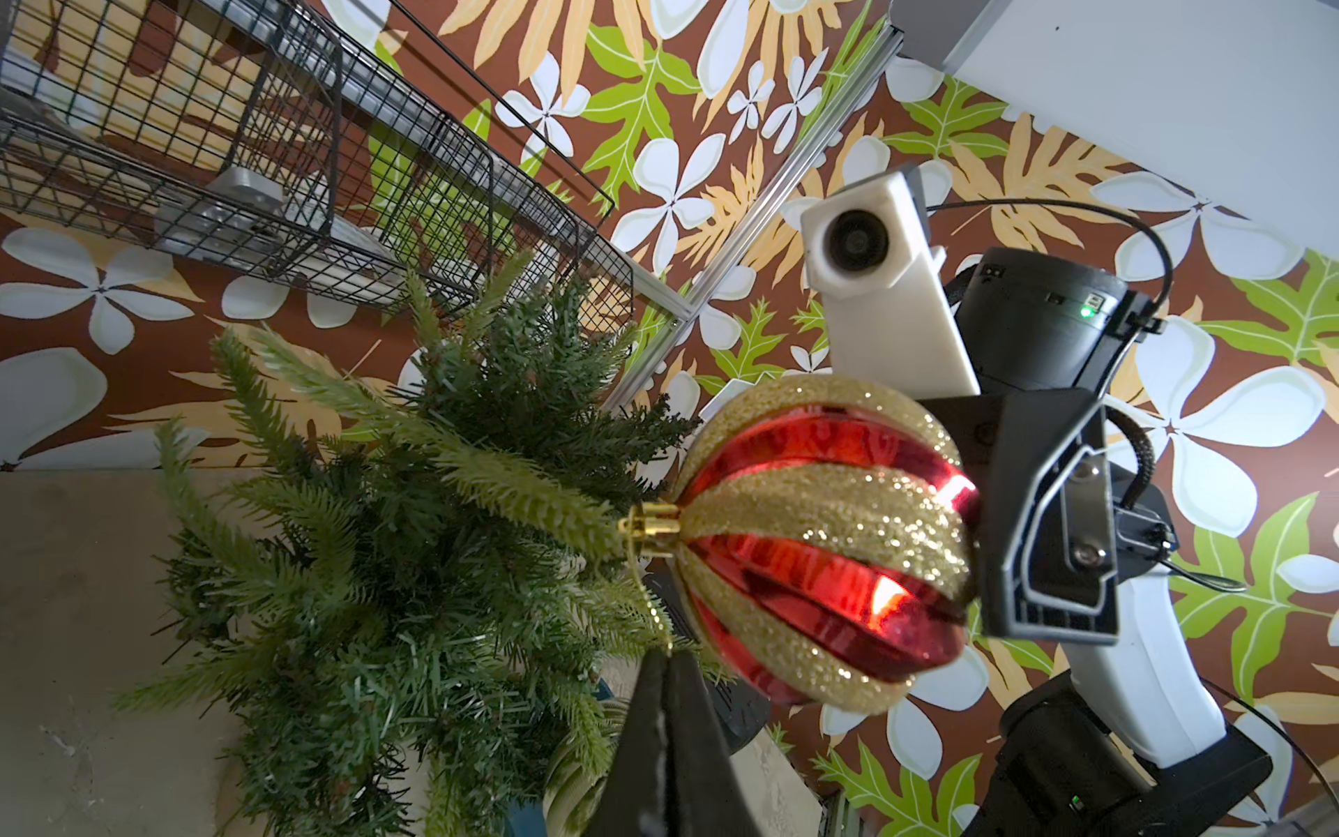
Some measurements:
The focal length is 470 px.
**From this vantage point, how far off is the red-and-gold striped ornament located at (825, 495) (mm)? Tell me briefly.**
The depth of the red-and-gold striped ornament located at (825, 495) is 89 mm.

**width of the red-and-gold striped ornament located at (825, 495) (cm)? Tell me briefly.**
Width-wise, the red-and-gold striped ornament located at (825, 495) comes in at 5.9 cm.

